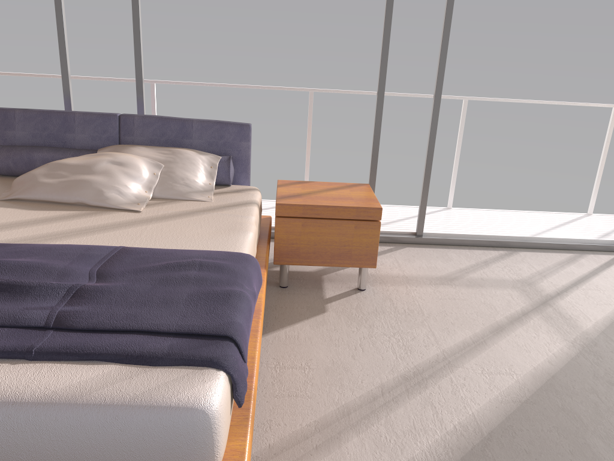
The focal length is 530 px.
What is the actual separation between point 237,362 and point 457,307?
195 centimetres

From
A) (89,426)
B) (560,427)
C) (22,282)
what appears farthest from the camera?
(560,427)

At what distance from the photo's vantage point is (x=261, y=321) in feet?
7.59

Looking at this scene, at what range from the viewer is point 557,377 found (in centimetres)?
256

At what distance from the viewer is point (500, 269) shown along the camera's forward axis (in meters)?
3.80

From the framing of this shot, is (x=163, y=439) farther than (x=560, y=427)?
No

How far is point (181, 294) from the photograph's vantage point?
1.86m

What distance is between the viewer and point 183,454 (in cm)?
140

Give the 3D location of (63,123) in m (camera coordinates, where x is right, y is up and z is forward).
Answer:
(-1.54, 0.68, 3.37)

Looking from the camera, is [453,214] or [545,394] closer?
[545,394]

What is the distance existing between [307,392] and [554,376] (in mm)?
1211

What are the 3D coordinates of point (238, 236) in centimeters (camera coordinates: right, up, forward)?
(-33, -3, 252)

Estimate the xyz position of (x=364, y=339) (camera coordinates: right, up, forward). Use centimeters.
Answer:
(30, -57, 280)

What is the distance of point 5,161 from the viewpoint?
323 centimetres

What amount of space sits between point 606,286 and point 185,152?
2934 mm

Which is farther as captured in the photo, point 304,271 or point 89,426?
point 304,271

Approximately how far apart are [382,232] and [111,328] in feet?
9.43

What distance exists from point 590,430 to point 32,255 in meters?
2.39

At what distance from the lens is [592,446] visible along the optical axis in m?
2.12

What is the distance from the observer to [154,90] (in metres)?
4.48

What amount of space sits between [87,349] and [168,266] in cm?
58

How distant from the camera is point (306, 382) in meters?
2.42

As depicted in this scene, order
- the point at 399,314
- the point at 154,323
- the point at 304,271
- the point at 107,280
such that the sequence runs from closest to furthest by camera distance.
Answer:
1. the point at 154,323
2. the point at 107,280
3. the point at 399,314
4. the point at 304,271
